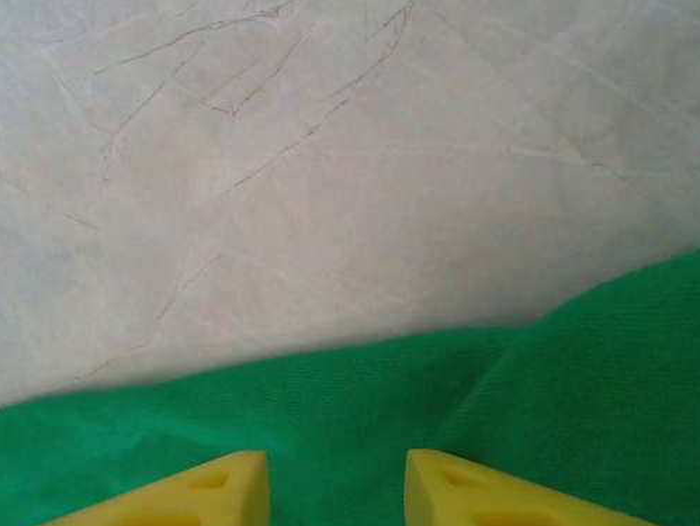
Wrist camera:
**Gripper vs the green cloth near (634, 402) in the camera picture: move up or move down to point straight at it?**
Up

**quick check: the green cloth left or right of the tool tip**
Right

**Depth reading at the green cloth? A rough figure will do.**
About 8 cm

